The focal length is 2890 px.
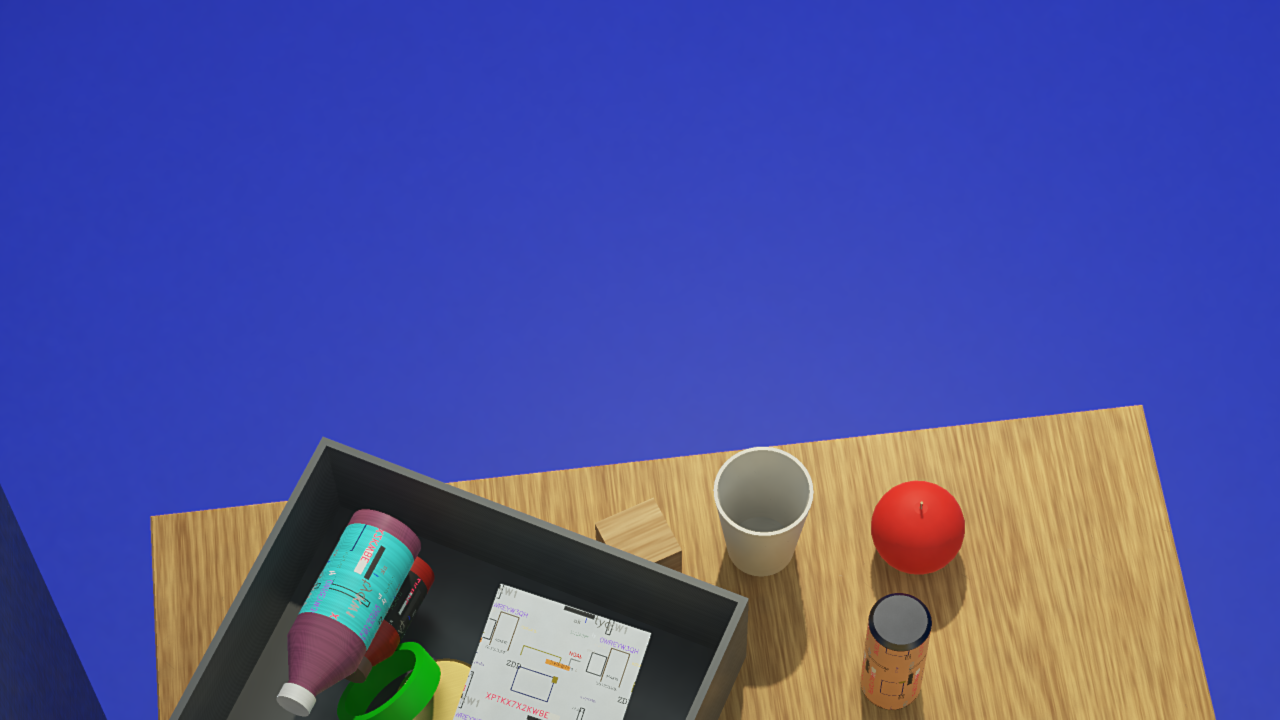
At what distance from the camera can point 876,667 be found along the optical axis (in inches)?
96.33

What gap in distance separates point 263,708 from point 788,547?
0.479 meters

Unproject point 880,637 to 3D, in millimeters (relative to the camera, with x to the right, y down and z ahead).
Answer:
(200, 230, 2403)

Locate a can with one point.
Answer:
(895, 650)

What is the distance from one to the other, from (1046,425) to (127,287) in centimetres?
149.7

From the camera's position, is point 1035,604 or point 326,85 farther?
point 326,85

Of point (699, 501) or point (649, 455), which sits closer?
point (699, 501)

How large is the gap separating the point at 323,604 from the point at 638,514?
12.01 inches

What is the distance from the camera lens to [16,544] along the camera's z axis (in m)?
2.601

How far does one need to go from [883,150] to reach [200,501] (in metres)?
1.003

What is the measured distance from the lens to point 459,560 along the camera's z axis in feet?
8.490

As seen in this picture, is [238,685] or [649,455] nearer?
[238,685]

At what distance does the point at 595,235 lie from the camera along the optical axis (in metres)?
3.753

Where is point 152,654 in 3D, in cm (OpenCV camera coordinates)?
(-58.5, 35.3, 347.0)

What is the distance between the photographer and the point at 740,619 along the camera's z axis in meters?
2.434

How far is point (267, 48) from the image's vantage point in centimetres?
390.7

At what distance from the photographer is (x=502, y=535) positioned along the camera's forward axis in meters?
2.521

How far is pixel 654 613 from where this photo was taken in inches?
99.52
